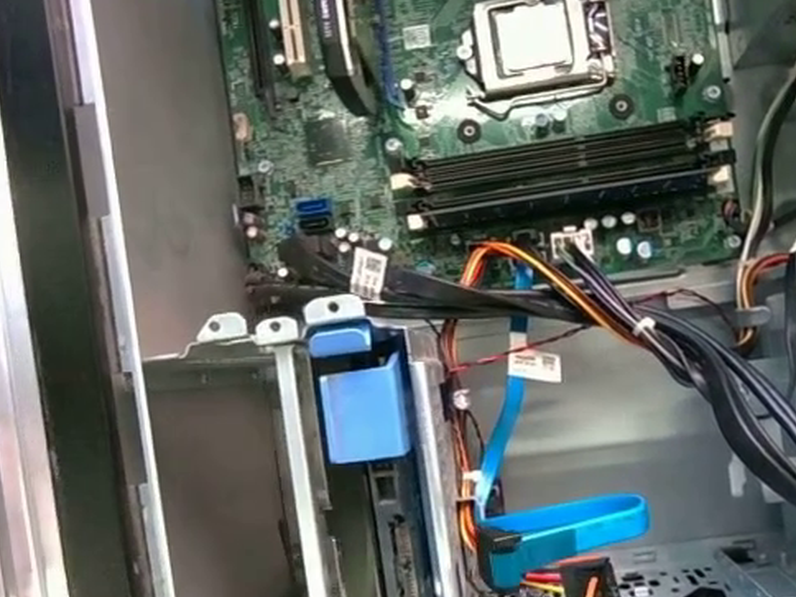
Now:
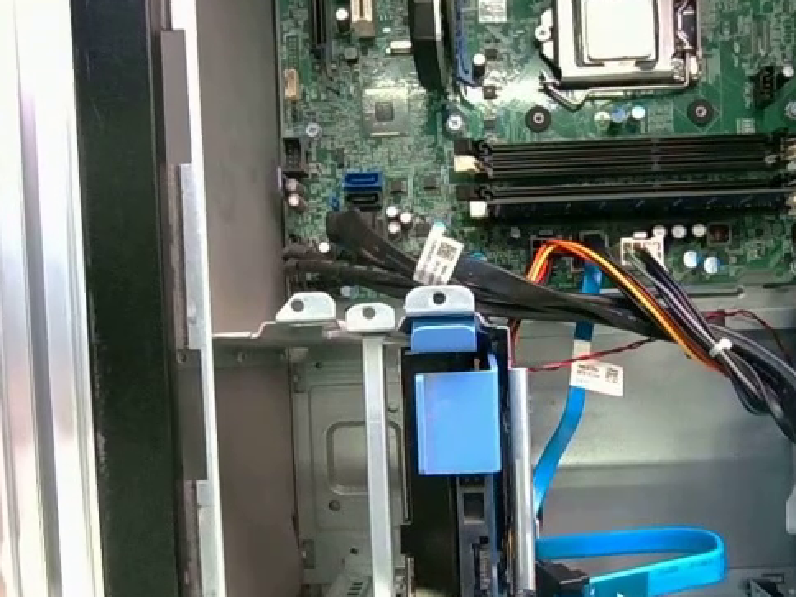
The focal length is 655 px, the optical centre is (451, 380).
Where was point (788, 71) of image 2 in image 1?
[698, 58]
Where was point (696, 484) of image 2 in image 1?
[659, 460]
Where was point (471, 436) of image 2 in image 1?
[374, 426]
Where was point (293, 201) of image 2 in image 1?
[251, 233]
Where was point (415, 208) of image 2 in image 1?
[364, 226]
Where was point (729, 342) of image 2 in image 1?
[651, 321]
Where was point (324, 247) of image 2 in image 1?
[283, 272]
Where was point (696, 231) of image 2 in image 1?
[625, 218]
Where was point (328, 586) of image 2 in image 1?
hidden
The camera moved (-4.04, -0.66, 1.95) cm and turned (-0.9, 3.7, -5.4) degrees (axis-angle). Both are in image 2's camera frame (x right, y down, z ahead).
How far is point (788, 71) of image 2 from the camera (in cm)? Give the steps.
Same point in image 1: (698, 58)
Lens distortion: small
With the camera's turn undone = (698, 58) rotated by (0.9, -3.7, 5.4) degrees = (681, 75)
Parallax in x = 681 - 788 = -107 px
Pixels from centre = 681 - 451 = 230 px
Depth = (focal length * move right - pixels from centre * move ahead) / parallax = (655 * (-4.04) - 230 * 1.95) / (-107) = (-2646.2 - 448.5) / (-107) = -3094.7 / (-107) = 28.9 cm
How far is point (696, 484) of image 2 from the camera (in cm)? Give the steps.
Same point in image 1: (659, 460)
Lens distortion: small
With the camera's turn undone = (659, 460) rotated by (0.9, -3.7, 5.4) degrees = (605, 465)
Parallax in x = 605 - 696 = -91 px
Pixels from centre = 605 - 451 = 154 px
Depth = (focal length * move right - pixels from centre * move ahead) / parallax = (655 * (-4.04) - 154 * 1.95) / (-91) = (-2646.2 - 300.3) / (-91) = -2946.5 / (-91) = 32.4 cm
